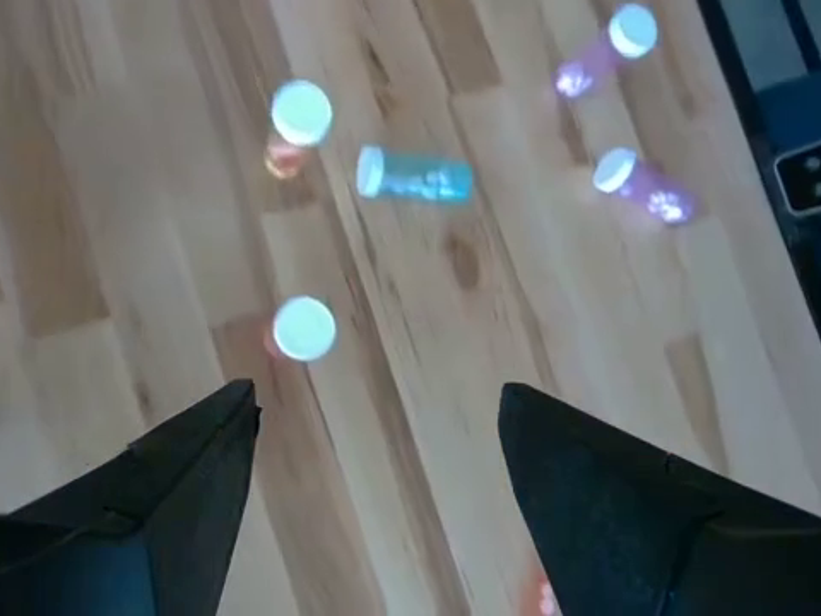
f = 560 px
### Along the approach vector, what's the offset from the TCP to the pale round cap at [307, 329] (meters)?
0.125 meters.

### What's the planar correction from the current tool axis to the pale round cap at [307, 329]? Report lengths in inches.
1.0 inches left, 1.3 inches down.

